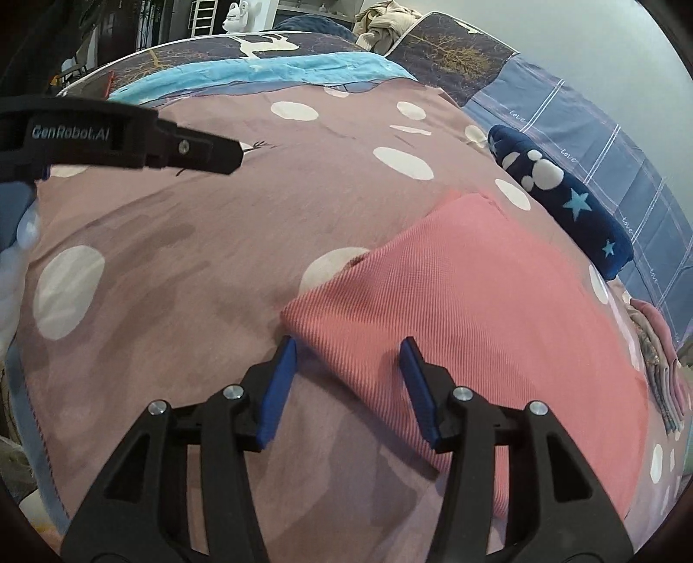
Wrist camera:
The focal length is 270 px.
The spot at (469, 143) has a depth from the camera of 530 millimeters.
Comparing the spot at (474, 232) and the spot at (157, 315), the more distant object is the spot at (474, 232).
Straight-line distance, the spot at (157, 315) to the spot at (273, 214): 93 millimeters.
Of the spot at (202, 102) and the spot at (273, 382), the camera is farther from the spot at (202, 102).
